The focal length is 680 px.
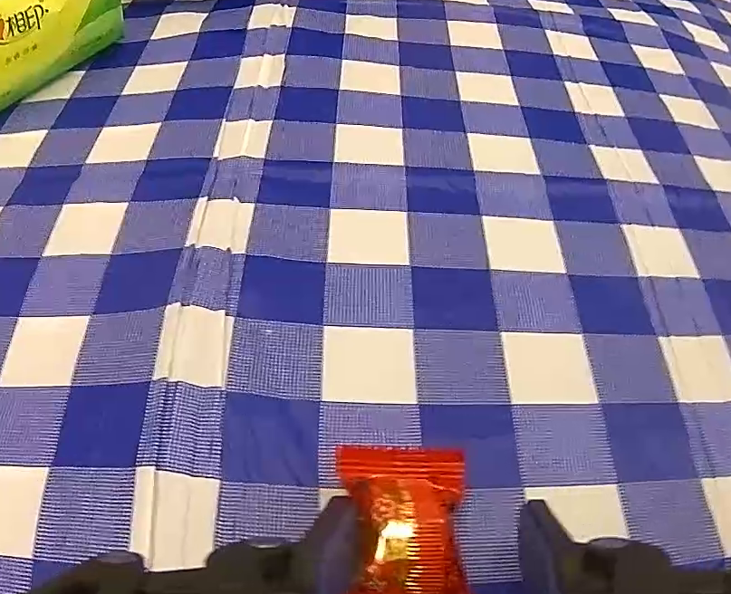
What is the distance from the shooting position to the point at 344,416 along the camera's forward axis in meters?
0.193

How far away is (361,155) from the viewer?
0.898 feet

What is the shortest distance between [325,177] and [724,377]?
0.166 meters

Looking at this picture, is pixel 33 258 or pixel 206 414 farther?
pixel 33 258

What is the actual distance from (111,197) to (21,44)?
10.7cm

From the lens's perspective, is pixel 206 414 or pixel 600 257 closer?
pixel 206 414

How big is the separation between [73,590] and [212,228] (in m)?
0.172

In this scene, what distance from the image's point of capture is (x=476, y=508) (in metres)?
0.175

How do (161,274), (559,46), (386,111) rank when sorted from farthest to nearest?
(559,46) → (386,111) → (161,274)

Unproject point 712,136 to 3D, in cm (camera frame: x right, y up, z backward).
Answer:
(17.5, 8.6, -30.9)

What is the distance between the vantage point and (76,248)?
0.762 feet

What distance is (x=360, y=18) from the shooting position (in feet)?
1.171

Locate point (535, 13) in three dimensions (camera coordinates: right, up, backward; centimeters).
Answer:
(9.9, 17.5, -37.9)

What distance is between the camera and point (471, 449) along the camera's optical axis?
0.188 m

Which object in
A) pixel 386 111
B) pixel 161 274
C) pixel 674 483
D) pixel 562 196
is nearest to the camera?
pixel 674 483

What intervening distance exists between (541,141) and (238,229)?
5.52 inches

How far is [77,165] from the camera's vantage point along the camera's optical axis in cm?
26.5

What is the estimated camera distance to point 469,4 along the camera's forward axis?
1.244 feet

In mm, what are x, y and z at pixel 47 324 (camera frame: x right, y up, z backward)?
(-107, -7, -209)

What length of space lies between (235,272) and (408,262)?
60mm

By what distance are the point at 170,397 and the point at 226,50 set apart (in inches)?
8.15

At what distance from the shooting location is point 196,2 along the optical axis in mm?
368

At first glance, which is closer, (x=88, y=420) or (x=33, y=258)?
(x=88, y=420)
